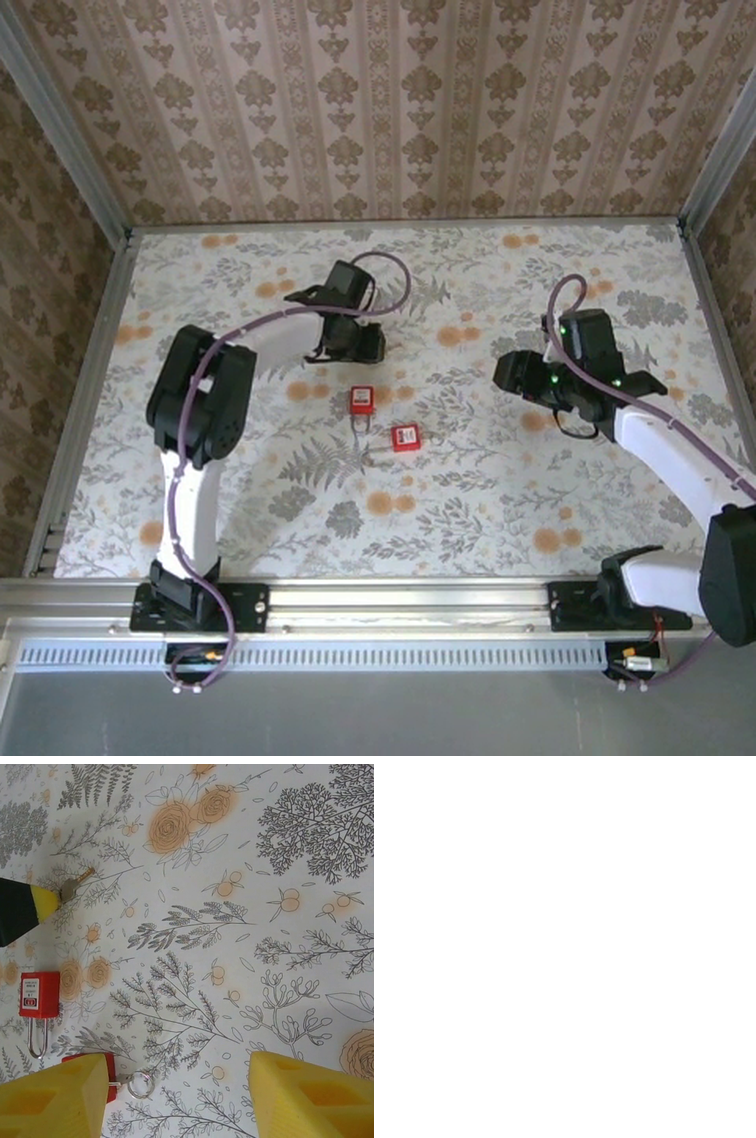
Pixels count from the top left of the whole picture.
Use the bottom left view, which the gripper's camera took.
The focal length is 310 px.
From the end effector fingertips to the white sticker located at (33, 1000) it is 25.0 cm.
